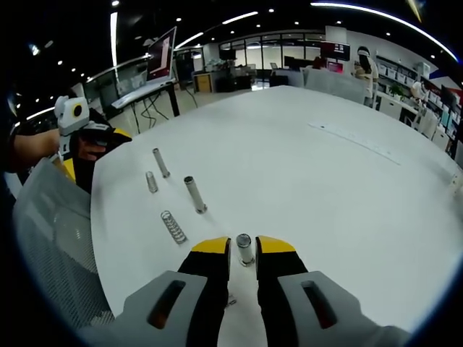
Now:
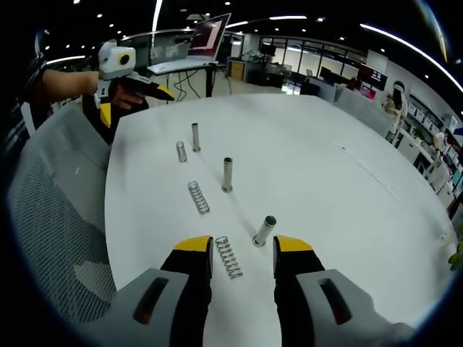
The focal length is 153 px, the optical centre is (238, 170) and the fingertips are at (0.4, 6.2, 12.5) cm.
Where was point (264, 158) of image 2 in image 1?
[237, 164]
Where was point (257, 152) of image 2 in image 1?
[229, 160]
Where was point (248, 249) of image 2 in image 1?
[237, 269]
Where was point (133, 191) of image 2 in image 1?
[114, 234]
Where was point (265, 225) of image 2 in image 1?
[239, 247]
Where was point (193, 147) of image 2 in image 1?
[162, 173]
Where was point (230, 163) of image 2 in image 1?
[192, 181]
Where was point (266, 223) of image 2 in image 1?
[238, 245]
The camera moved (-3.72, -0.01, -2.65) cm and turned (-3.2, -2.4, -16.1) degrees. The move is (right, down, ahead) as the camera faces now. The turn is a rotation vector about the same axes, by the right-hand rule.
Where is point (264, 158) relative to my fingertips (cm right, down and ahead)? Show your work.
Match in image 1: (237, 164)
Lens distortion: small
Without the rotation = (237, 164) rotated by (3.2, 2.4, 16.1) degrees = (246, 156)
Disparity in x = 246 - 264 = -18 px
Pixels from centre = 246 - 238 = 8 px
Depth = (focal length * move right - pixels from centre * move ahead) / disparity = (153 * (-3.72) - 8 * (-2.65)) / (-18) = (-569.16 - (-21.2)) / (-18) = -547.96 / (-18) = 30.4 cm
Right of the camera = (x - centre x) * depth / focal length = (264 - 238) * 30.4 / 153 = 5.2 cm
Down from the camera = (y - centre y) * depth / focal length = (158 - 170) * 30.4 / 153 = -2.4 cm
From the fingertips = (right, down, depth) - fingertips = (5.2, -2.4, 30.4) - (0.4, 6.2, 12.5) = (4.8, -8.6, 17.9) cm
Between the fingers? no
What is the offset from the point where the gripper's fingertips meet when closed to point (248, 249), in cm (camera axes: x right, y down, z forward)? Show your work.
Match in image 1: (237, 269)
Lens distortion: too large to triangulate
Depth by eye ≈ 16.6 cm
Right of the camera ≈ 1.2 cm
Down from the camera ≈ 9.4 cm
From the fingertips = (right, down, depth) - fingertips = (1.2, 9.4, 16.6) - (0.4, 6.2, 12.5) = (0.8, 3.2, 4.1) cm
Between the fingers? no
